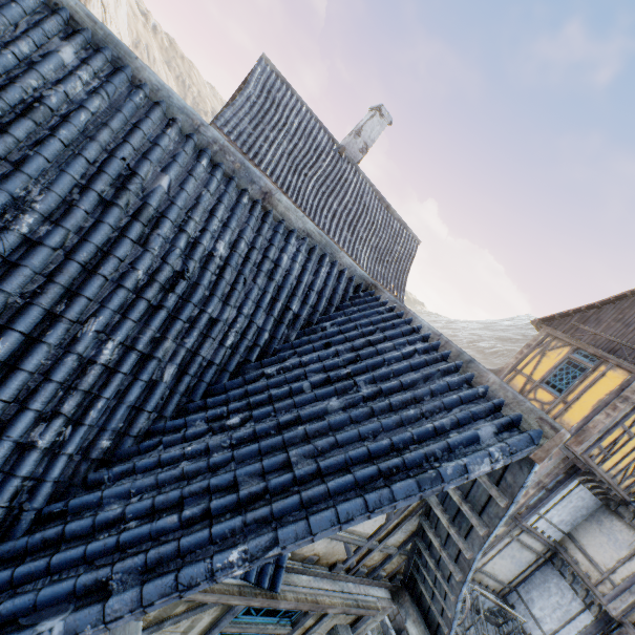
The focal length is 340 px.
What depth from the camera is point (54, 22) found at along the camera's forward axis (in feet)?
9.18

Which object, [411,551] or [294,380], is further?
[411,551]

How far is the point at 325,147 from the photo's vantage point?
517 inches

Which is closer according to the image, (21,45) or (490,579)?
(21,45)

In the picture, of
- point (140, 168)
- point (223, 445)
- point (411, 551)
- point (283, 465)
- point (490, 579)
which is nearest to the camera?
point (283, 465)

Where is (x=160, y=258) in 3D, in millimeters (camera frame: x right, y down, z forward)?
(-1487, -556, 3177)

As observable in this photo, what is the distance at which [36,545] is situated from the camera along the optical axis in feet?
7.10

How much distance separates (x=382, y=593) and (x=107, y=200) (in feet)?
18.6

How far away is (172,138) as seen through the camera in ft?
11.1

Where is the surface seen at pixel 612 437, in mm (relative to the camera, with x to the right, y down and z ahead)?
(8872, 3597, 10057)

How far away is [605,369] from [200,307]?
12.8 m

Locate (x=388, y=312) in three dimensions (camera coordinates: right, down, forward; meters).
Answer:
(0.92, -0.07, 4.35)

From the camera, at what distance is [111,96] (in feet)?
9.97

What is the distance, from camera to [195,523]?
2257mm

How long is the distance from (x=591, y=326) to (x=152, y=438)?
569 inches

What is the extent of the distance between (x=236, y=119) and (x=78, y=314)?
9860 mm

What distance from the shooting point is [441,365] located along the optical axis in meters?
3.35

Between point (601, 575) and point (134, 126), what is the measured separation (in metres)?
17.1

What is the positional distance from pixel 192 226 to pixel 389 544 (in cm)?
444

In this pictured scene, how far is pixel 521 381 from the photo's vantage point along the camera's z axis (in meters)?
12.6

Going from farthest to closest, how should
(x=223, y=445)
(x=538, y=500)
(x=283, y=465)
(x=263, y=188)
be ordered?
(x=538, y=500), (x=263, y=188), (x=223, y=445), (x=283, y=465)

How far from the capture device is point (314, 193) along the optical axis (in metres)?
12.5

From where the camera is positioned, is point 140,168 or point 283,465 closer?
point 283,465
